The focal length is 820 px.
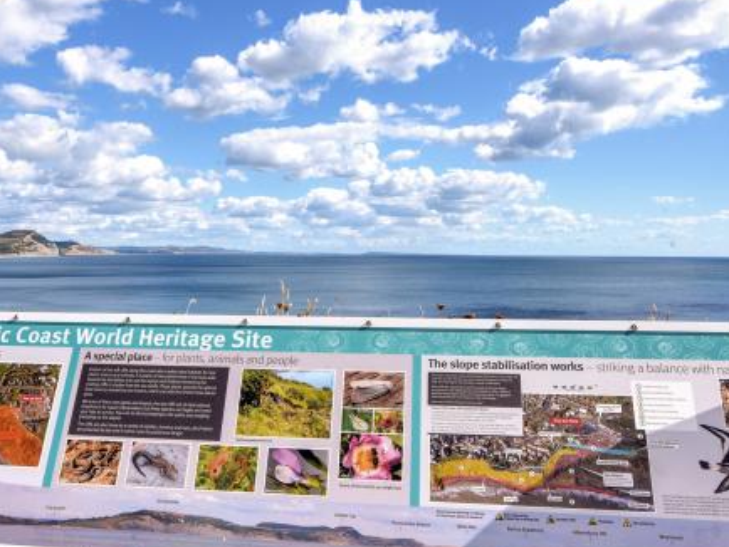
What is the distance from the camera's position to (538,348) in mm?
2479

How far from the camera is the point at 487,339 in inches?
98.7

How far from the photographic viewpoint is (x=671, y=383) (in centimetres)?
243

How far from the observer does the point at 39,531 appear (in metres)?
2.35

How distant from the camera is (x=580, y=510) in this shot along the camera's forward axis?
2.25 meters

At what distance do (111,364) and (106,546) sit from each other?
569 mm

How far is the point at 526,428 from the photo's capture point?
2.37 m

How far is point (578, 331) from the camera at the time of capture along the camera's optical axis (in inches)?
98.9

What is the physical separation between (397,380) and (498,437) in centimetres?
33

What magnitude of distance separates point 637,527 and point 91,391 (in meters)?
1.65

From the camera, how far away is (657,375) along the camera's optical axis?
244 cm

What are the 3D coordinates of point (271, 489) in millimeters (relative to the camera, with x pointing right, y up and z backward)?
(-269, -621, -2327)

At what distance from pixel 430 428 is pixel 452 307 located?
188 feet

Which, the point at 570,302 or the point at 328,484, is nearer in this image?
the point at 328,484

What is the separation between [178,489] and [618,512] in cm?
123

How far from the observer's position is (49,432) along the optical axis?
2.48 metres

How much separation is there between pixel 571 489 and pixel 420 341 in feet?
1.96

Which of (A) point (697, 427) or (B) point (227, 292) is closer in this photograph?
(A) point (697, 427)

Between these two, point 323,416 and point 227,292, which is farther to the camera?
point 227,292

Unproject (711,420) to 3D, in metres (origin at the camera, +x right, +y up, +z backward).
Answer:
(0.96, -0.41, -2.35)

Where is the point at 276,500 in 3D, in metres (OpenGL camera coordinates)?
(-0.25, -0.65, -2.31)
